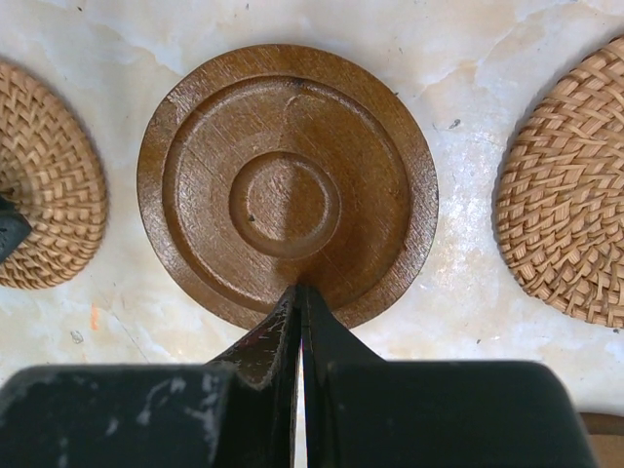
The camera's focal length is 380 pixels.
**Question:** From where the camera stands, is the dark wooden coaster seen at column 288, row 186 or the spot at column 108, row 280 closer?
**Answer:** dark wooden coaster seen at column 288, row 186

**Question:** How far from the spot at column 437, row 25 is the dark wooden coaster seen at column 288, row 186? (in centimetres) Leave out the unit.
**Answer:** 7.1

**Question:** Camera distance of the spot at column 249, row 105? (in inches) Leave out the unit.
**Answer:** 5.1

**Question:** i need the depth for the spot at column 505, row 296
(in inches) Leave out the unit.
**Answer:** 6.0

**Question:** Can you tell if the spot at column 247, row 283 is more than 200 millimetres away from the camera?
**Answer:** No

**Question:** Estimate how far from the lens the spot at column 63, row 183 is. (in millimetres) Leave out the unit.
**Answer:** 151

